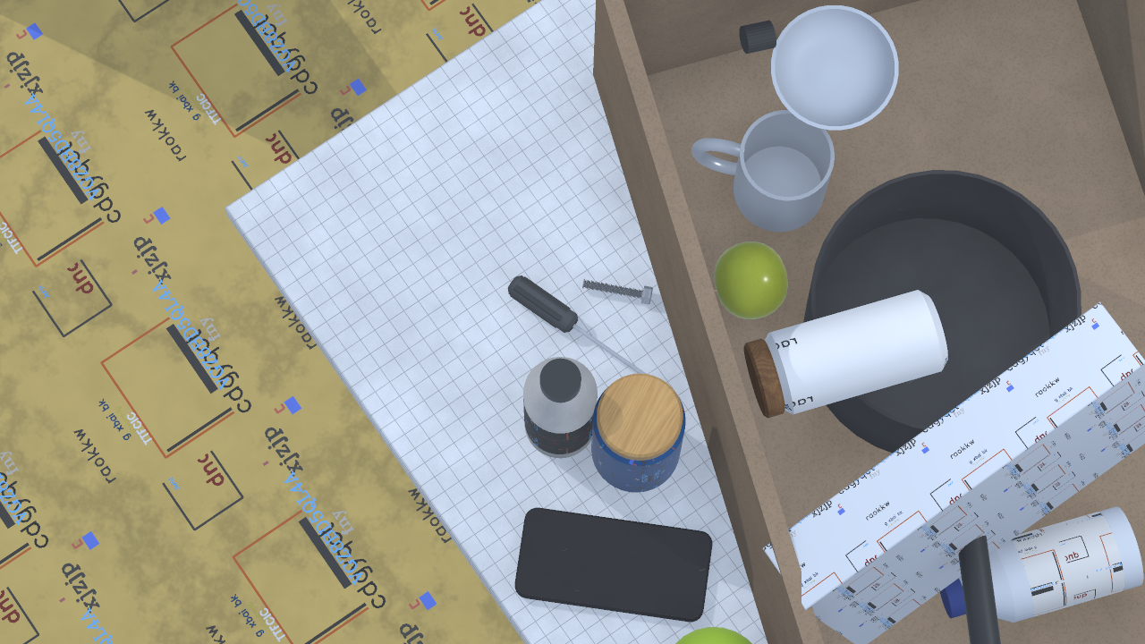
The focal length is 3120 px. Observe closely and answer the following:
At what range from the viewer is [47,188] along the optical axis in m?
3.426

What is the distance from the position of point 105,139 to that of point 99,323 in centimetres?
20.8

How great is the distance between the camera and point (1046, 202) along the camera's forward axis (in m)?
2.443

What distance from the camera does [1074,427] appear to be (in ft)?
7.053

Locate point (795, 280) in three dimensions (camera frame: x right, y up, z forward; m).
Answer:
(0.173, 0.032, 2.427)

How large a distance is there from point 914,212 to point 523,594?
0.423 m

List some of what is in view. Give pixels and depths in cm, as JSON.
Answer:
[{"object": "jar", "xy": [637, 433], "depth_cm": 226.9}, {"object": "pot", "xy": [977, 294], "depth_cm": 242.1}]

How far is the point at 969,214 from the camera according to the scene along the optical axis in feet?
7.900

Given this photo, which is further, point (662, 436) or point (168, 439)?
point (168, 439)

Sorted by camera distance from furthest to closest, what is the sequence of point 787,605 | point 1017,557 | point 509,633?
point 509,633 > point 1017,557 > point 787,605

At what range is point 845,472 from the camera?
2.391 m

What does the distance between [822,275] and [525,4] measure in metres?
1.132

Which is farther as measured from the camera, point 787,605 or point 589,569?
point 589,569

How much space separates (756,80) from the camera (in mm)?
2466

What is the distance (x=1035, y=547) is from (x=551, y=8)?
575mm

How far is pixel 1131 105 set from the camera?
94.91 inches

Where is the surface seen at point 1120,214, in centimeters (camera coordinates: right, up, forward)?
(42.8, 8.4, 244.1)

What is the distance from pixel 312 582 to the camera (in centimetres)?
332.2
